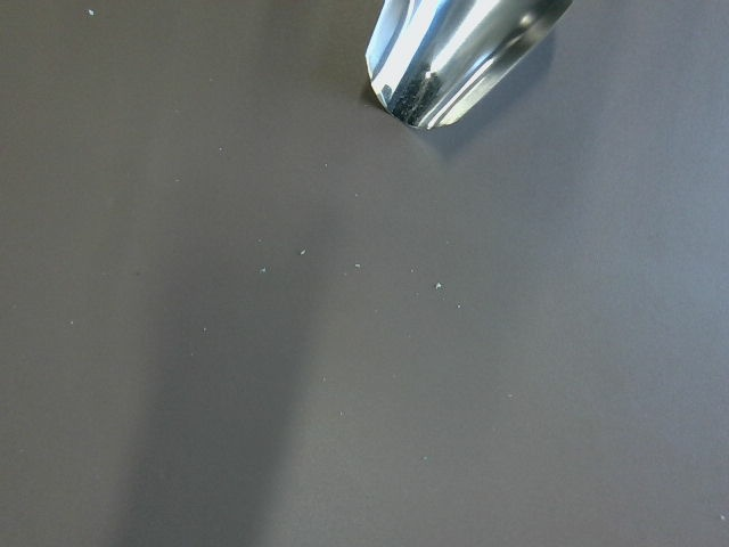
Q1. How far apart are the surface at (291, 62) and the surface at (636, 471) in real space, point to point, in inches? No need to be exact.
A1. roughly 13 inches

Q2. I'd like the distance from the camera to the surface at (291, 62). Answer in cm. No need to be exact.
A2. Approximately 33 centimetres.

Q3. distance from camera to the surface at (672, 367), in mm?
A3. 325 millimetres, roughly.

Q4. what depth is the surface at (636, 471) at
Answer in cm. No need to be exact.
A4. I'd say 32 centimetres.

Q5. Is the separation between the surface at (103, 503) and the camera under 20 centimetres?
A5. No

